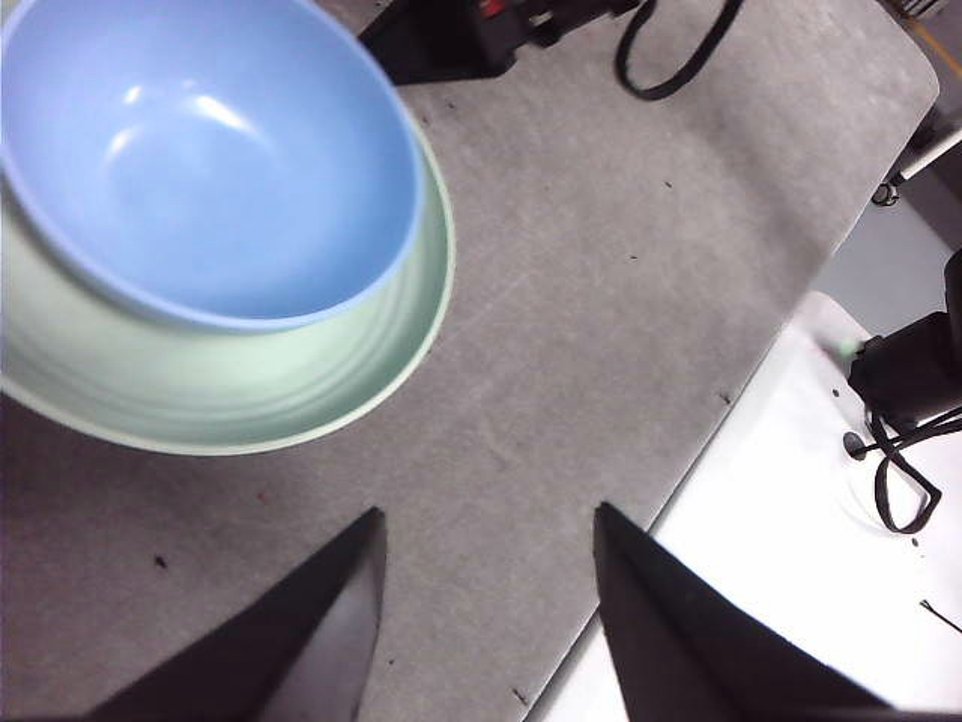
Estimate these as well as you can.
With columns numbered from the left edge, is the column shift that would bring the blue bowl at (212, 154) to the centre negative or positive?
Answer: Positive.
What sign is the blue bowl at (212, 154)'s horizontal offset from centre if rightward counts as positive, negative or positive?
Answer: Negative.
